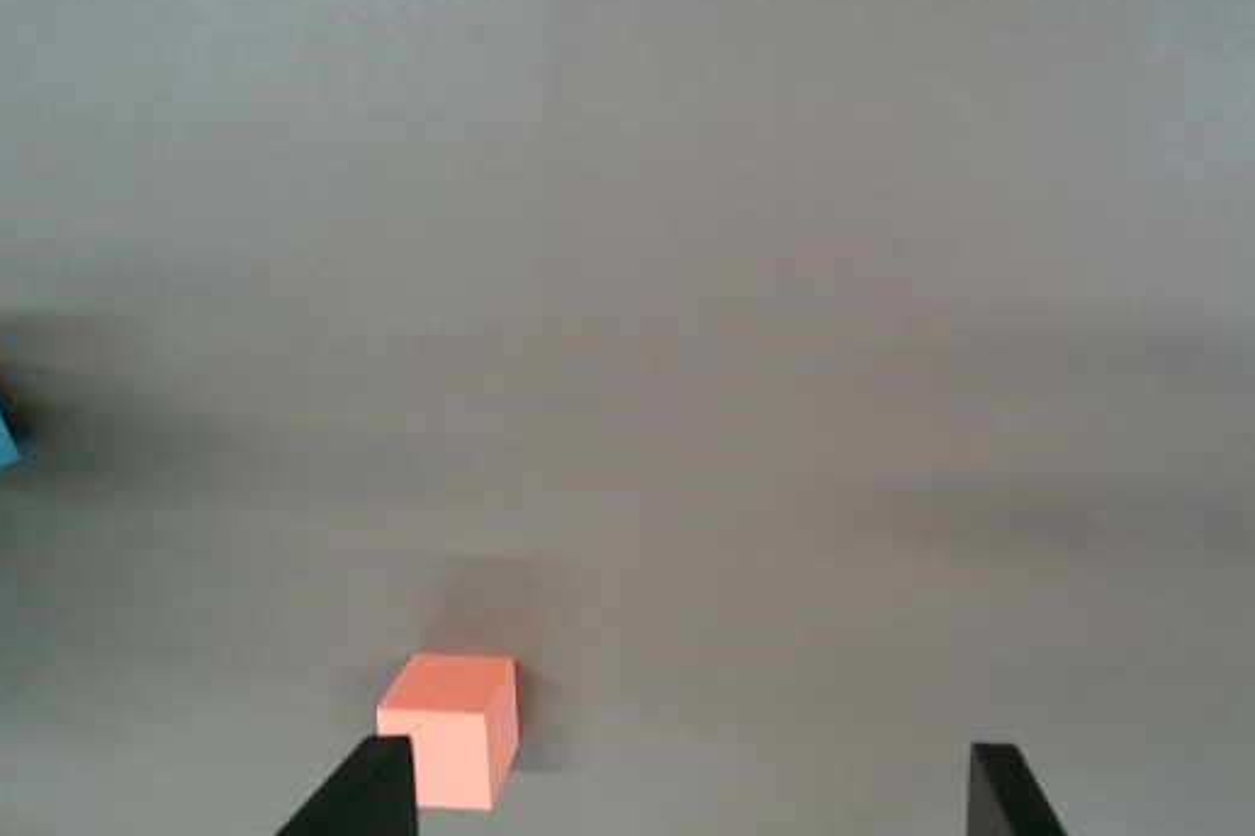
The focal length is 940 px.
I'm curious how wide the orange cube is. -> 3.2 in
